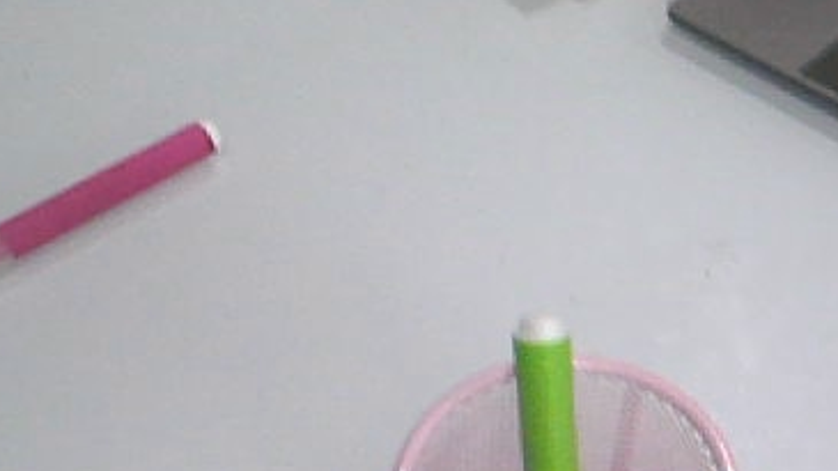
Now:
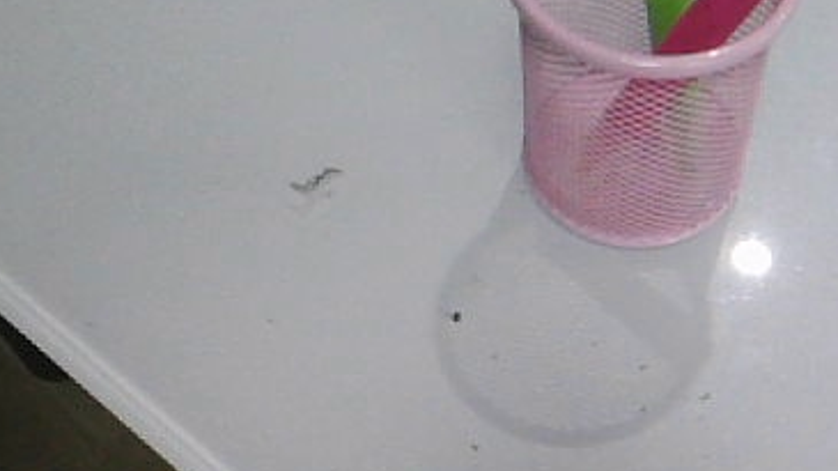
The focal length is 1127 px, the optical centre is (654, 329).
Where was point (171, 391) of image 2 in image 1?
out of view
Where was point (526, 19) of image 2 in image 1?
out of view
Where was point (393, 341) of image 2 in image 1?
out of view
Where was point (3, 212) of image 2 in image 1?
out of view
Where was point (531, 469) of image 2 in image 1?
out of view
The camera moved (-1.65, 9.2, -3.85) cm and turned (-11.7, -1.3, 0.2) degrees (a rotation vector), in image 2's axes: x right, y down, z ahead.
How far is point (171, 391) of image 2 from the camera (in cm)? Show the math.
In image 1: out of view, so can't triangulate
Estimated depth ≈ 36.2 cm
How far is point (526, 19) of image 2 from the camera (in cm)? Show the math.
In image 1: out of view, so can't triangulate
Estimated depth ≈ 32.2 cm
